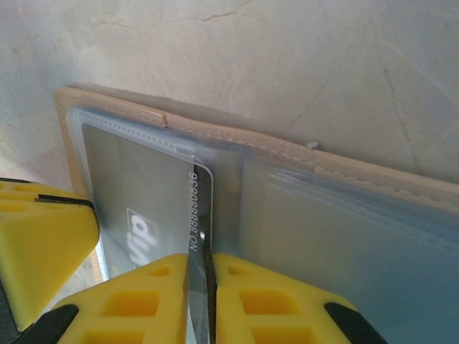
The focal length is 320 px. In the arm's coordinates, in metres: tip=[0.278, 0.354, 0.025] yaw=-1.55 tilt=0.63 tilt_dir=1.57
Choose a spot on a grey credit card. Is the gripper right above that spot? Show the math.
Grey credit card: pixel (140, 189)
Spot straight below the gripper: (212, 255)
Offset right in the picture ≈ -0.028 m
Offset up in the picture ≈ 0.015 m
Picture right, in the arm's axes = (cos(yaw), sin(yaw)) = (cos(-1.55), sin(-1.55)) = (0.021, -1.000)
Picture up, in the arm's axes = (-sin(yaw), cos(yaw)) = (1.000, 0.021)
Move = offset right × picture right + offset up × picture up = -0.028 × (0.021, -1.000) + 0.015 × (1.000, 0.021) = (0.014, 0.028) m
Target = tip + move = (0.278, 0.354) + (0.014, 0.028) = (0.292, 0.382) m
Distance to move = √(0.014² + 0.028²) = 0.031 m
Lined up (within 0.02 m)? 0.031 ≥ 0.02, so no
